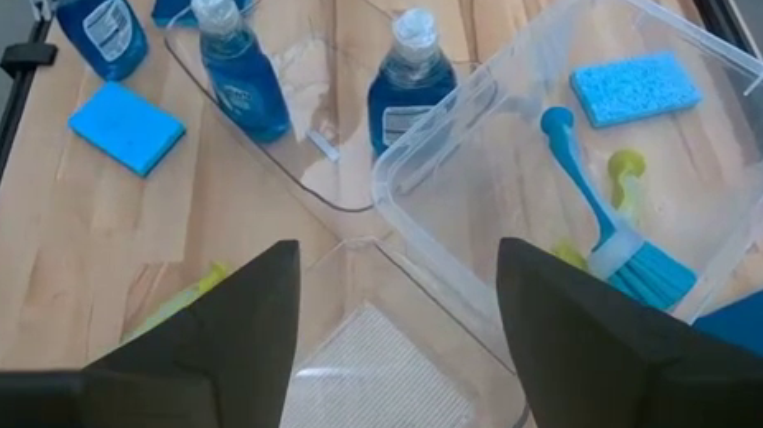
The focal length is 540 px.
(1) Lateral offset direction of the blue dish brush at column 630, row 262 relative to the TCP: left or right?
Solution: right
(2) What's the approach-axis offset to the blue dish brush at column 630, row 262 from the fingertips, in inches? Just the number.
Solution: 6.0
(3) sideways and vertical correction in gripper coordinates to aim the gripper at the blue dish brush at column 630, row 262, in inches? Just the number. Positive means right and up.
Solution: 5.4, -3.5
